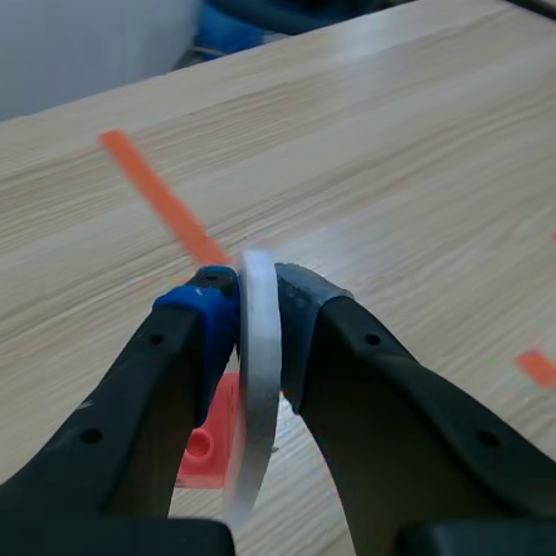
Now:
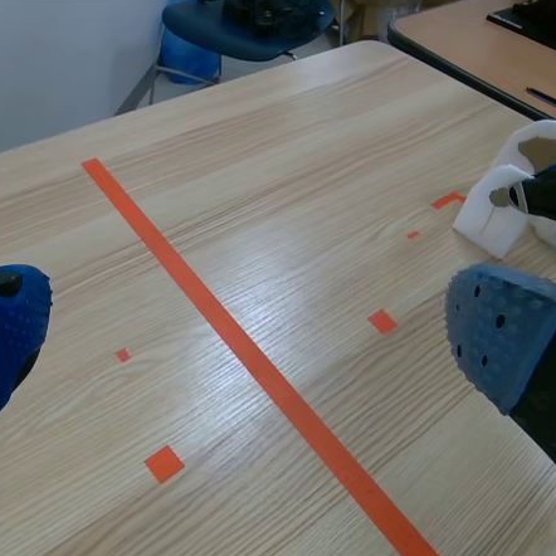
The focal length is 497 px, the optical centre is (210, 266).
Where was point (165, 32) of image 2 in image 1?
[203, 9]
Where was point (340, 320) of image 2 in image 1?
[472, 364]
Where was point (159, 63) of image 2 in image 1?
[195, 44]
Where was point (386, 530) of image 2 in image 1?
out of view
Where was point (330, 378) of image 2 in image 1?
hidden
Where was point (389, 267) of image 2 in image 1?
[534, 282]
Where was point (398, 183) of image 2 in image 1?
[526, 162]
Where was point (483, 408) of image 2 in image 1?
out of view
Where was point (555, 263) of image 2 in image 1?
out of view
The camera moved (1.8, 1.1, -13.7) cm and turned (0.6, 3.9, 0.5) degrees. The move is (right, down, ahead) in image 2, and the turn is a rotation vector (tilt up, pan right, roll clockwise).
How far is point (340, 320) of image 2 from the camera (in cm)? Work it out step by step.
Match in image 1: (472, 364)
Lens distortion: small
With the camera's turn undone = (472, 364) rotated by (-0.6, -3.9, -0.5) degrees = (432, 364)
Disparity in x = 432 - 340 = 92 px
Pixels from centre = 432 - 210 = 222 px
Depth = (focal length * move right - pixels from centre * move ahead) / disparity = (497 * 1.8 - 222 * (-13.7)) / 92 = (894.6 - (-3041.4)) / 92 = 3936 / 92 = 42.8 cm
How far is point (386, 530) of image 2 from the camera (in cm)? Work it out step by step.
Match in image 1: out of view, so can't triangulate
Estimated depth ≈ 31.3 cm
